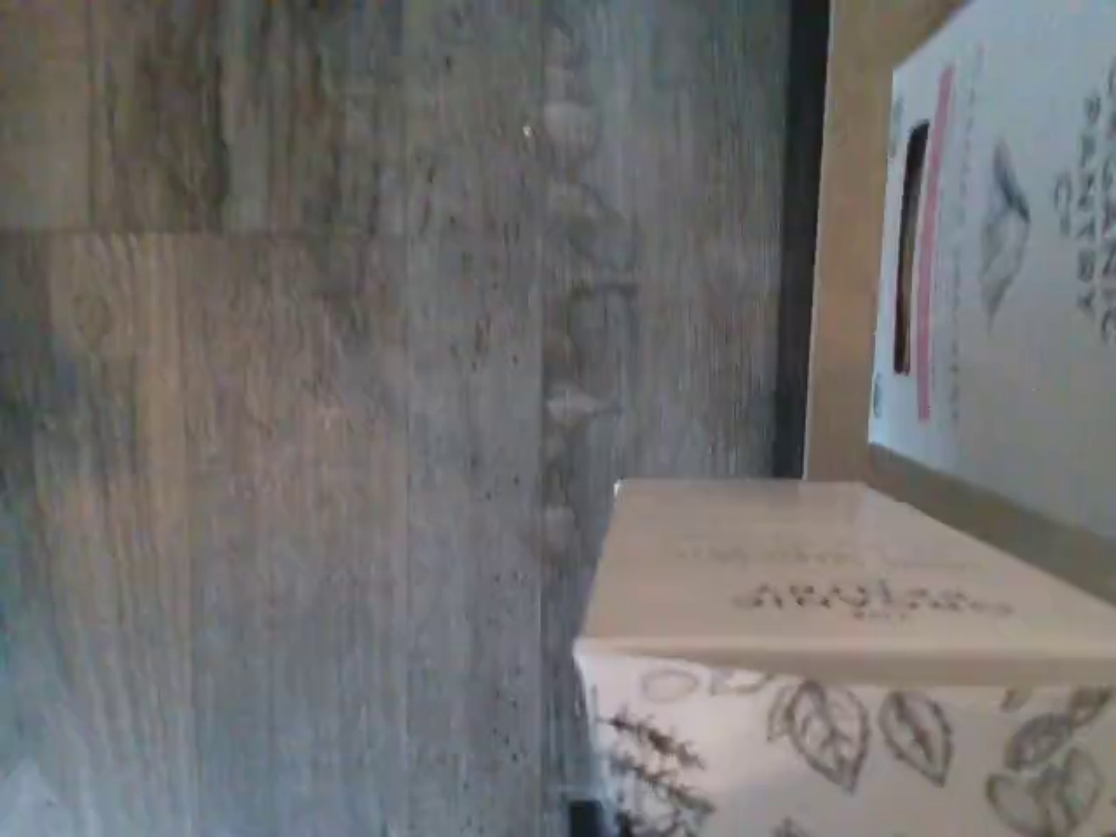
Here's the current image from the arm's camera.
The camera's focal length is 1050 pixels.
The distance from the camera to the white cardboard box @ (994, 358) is 9.4 in.
